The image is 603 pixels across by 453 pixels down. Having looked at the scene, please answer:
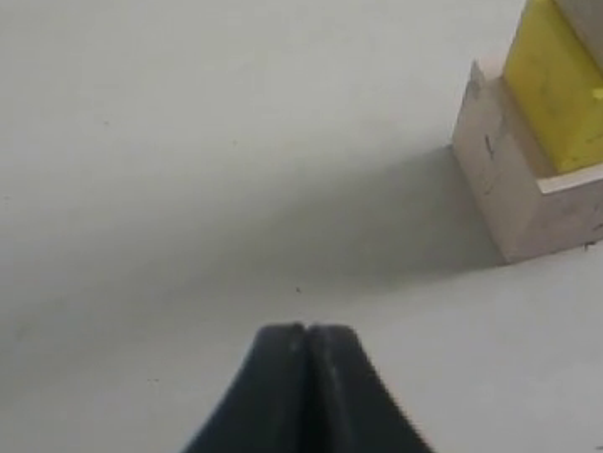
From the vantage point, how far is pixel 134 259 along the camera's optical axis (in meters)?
0.443

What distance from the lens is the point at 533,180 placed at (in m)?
0.377

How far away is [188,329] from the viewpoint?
425 millimetres

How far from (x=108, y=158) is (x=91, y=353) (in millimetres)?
115

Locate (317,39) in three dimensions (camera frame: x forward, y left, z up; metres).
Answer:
(0.514, -0.010, 0.118)

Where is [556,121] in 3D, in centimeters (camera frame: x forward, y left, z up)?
(35.8, -11.2, 4.6)

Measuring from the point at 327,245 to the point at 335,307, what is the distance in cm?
3.6

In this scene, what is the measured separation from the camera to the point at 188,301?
43.2 centimetres

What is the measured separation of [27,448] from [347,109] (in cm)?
25.0

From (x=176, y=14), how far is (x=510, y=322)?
0.922 ft

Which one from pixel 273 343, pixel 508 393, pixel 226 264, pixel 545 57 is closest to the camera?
pixel 273 343

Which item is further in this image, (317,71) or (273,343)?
(317,71)

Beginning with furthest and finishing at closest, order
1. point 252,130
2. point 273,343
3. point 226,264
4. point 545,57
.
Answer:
point 252,130 > point 226,264 > point 545,57 > point 273,343

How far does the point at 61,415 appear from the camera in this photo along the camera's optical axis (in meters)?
0.406

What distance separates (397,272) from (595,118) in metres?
0.142

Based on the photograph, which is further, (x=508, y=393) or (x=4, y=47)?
(x=4, y=47)

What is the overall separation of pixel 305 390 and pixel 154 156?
38.8 cm

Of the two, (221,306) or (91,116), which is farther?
(91,116)

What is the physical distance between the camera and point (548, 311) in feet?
1.405

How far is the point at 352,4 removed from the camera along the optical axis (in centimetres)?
52.7

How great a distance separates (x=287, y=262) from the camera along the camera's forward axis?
1.450 feet

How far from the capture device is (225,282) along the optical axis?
43.7cm

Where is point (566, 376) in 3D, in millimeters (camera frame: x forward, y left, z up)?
(412, -130, -73)
